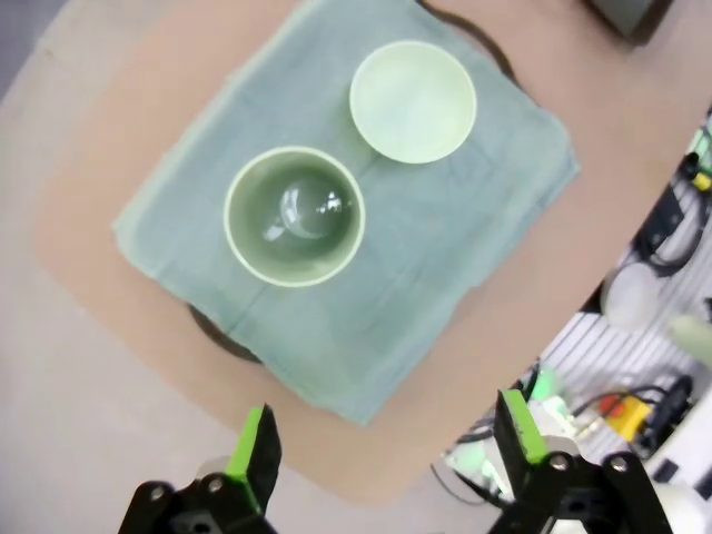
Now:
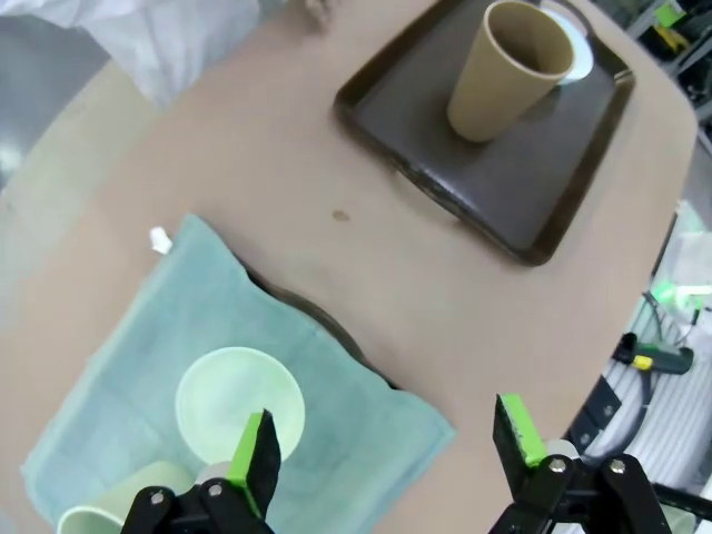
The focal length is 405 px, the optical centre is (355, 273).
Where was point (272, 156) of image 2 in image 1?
out of view
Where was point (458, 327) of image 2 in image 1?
[580, 78]
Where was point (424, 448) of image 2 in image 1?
[557, 175]
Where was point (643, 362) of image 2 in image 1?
[703, 181]
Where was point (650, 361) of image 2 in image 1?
[708, 182]
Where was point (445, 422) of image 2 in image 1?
[573, 154]
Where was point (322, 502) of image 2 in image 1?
[468, 218]
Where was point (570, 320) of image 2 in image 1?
[660, 102]
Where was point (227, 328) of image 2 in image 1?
[387, 43]
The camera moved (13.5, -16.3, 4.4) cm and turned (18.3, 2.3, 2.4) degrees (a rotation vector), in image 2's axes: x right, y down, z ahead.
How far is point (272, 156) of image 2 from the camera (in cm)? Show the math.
Match in image 1: out of view, so can't triangulate
Depth by eye: about 41.1 cm
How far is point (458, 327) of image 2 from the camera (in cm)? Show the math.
Match in image 1: (580, 78)
Lens distortion: too large to triangulate
Depth by eye: about 41.0 cm
